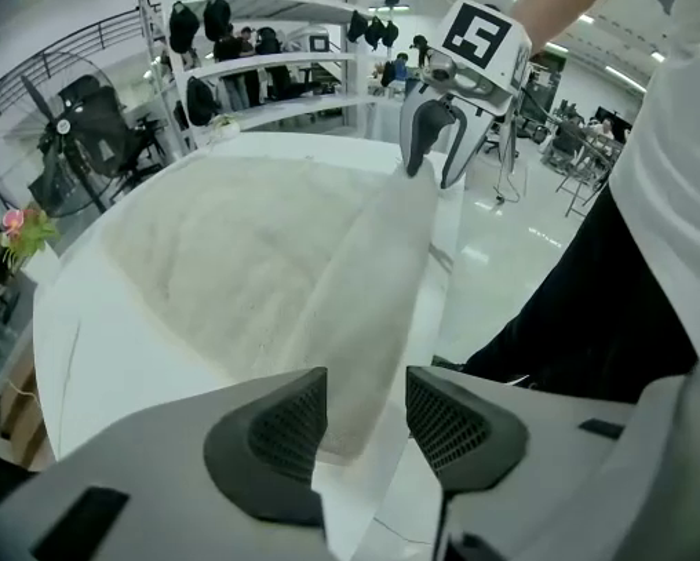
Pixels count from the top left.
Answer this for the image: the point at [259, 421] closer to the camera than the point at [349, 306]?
Yes

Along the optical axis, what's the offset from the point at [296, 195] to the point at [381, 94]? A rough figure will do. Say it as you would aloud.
One hundred fifty-three centimetres

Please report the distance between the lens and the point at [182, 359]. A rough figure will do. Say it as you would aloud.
Fourteen centimetres

